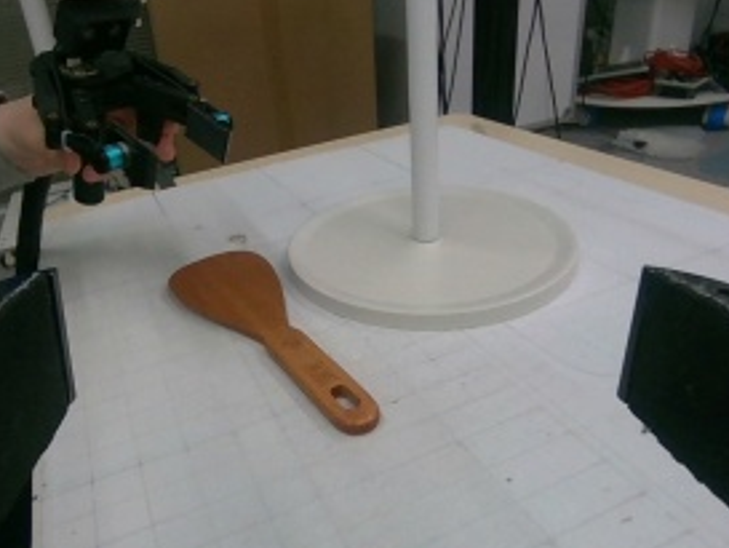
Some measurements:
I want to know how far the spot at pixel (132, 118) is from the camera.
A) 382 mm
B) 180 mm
A
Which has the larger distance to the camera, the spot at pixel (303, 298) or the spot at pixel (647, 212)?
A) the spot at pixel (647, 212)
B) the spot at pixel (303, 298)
A
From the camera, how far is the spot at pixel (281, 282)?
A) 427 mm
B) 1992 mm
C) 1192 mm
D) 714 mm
A
